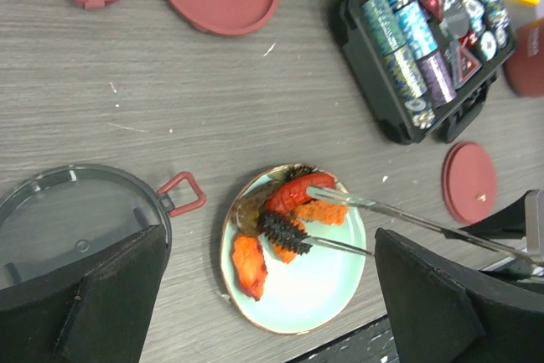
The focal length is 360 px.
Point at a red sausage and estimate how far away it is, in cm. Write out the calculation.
Location: (289, 196)
Opposite edges: (266, 209), (329, 174)
Size in the image = sqrt((329 - 266)^2 + (209 - 174)^2) = 72 px
Physical size: about 8.6 cm
Depth = focal length * physical size / size in the image = 360 * 8.6 / 72 = 43.0 cm
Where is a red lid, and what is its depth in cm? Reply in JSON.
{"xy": [222, 12], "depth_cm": 40.1}
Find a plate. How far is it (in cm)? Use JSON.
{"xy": [311, 284], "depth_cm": 44.6}
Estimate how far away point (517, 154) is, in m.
0.703
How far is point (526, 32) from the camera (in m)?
0.651
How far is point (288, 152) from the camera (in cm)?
44.6
